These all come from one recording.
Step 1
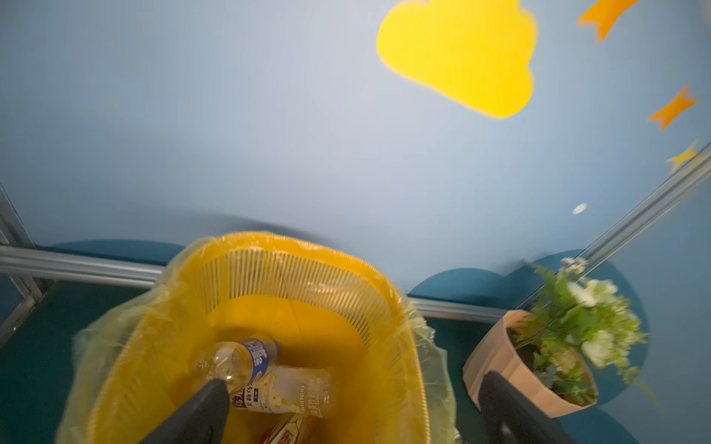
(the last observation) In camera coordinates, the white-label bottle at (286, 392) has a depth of 324 mm.
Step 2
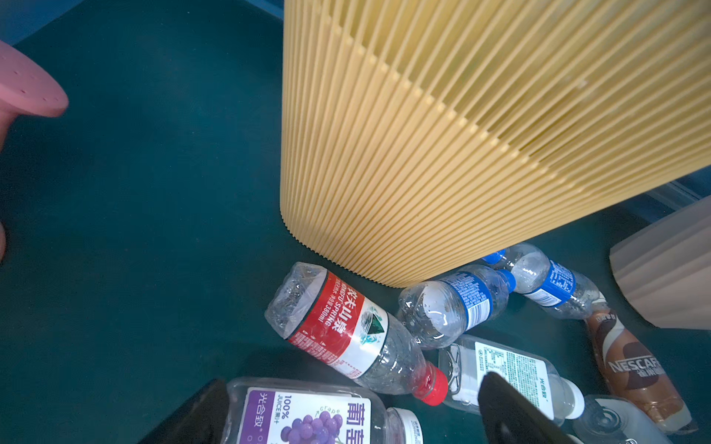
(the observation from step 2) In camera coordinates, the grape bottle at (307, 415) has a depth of 180 mm.
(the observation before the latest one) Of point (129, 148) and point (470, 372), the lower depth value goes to point (129, 148).
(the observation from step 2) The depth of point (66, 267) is 198 mm.
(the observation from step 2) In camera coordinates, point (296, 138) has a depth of 166 mm.
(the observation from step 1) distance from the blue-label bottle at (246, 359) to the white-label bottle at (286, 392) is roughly 72 mm
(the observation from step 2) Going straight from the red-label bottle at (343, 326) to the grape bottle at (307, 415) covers 63 mm.
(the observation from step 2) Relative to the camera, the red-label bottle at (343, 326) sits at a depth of 185 mm.
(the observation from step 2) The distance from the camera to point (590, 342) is 364 mm.
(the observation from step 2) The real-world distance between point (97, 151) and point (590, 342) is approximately 645 mm.
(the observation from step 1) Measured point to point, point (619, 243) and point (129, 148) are 961 mm apart.
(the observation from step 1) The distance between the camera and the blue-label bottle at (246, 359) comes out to 295 mm.
